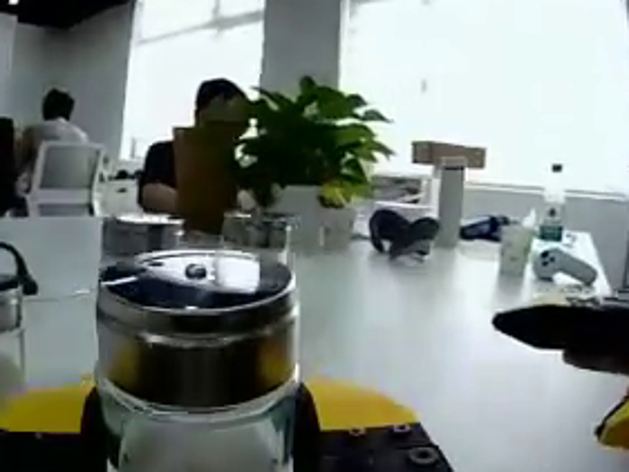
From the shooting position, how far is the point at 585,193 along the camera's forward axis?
6.681 ft

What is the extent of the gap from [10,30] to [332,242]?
16.419 feet

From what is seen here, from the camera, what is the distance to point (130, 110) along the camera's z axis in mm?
4005

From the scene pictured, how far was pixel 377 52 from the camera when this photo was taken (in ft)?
8.66

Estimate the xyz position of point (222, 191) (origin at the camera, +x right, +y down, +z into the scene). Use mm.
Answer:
(-207, -101, 1044)

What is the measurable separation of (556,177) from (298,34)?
2.26 metres

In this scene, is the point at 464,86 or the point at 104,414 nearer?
the point at 104,414

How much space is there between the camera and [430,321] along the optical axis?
1.790 ft

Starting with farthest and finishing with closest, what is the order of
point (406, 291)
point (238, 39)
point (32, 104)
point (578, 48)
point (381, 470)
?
1. point (32, 104)
2. point (238, 39)
3. point (578, 48)
4. point (406, 291)
5. point (381, 470)

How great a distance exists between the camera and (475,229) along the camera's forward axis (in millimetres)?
1302

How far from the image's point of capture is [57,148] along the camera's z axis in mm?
2325

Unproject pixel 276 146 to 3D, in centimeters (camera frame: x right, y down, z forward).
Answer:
(-7.8, -18.7, 97.3)

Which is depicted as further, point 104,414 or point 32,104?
point 32,104

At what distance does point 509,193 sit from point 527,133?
0.32 meters

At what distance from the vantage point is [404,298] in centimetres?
64.4

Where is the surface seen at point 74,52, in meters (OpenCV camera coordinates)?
(-2.663, -2.076, 4.525)

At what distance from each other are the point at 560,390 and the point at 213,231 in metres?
0.85

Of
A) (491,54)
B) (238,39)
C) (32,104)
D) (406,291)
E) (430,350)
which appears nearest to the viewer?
(430,350)

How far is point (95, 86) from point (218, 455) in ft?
16.52

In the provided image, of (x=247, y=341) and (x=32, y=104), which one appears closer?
(x=247, y=341)

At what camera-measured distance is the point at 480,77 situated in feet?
7.59

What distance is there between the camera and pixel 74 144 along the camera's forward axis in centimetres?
242.5

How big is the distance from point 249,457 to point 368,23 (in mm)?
2901
